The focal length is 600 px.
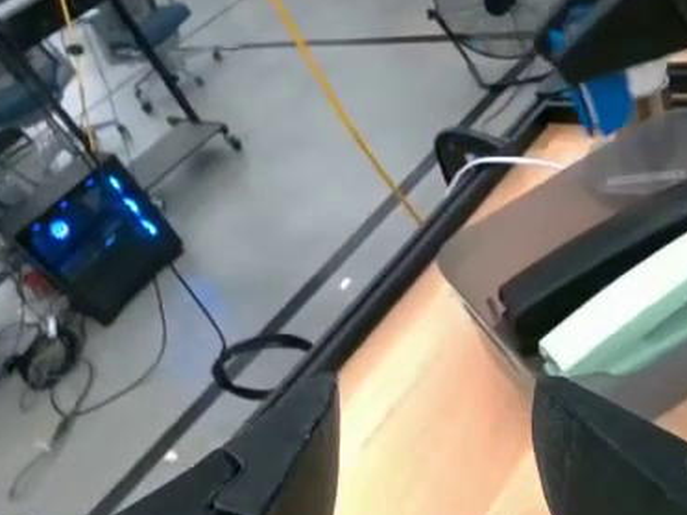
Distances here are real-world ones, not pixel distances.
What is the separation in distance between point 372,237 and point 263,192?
721mm

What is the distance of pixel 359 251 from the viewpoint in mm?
2034

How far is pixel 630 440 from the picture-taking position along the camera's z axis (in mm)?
75

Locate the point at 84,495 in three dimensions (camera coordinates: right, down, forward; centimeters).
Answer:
(-72.1, 66.4, 166.1)

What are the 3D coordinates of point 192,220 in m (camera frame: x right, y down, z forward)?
(-0.654, -0.158, 2.661)

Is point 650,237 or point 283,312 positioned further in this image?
point 283,312

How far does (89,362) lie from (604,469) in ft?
7.57

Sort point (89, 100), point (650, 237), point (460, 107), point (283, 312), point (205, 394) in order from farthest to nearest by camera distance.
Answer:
1. point (89, 100)
2. point (460, 107)
3. point (283, 312)
4. point (205, 394)
5. point (650, 237)

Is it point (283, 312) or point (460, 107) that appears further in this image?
point (460, 107)

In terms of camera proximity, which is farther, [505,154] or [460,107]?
[460,107]

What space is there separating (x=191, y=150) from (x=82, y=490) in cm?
166.7

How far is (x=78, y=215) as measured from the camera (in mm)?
2184

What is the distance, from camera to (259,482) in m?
0.07

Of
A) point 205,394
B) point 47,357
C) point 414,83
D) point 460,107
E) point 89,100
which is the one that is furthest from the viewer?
point 89,100

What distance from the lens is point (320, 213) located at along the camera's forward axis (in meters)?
2.28

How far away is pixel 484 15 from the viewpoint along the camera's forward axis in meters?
2.48

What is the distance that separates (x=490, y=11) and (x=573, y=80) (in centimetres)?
247.2

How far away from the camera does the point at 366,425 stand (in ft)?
1.31

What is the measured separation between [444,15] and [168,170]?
141.2 centimetres

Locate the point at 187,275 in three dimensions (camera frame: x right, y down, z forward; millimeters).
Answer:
(-599, 74, 2340)

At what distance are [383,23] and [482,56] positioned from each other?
1123 mm

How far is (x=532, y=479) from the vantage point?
323 millimetres

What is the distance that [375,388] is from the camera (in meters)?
0.42
